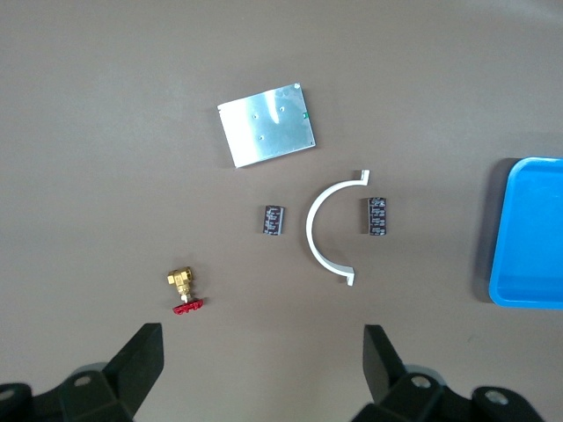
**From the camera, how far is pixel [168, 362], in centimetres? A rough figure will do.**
63 centimetres.

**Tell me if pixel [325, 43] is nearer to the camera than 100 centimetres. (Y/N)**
Y.

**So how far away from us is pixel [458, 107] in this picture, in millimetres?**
566 millimetres.

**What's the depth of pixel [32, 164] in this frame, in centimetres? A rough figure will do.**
56 centimetres.

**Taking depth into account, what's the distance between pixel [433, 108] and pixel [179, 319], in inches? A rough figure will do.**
23 inches.

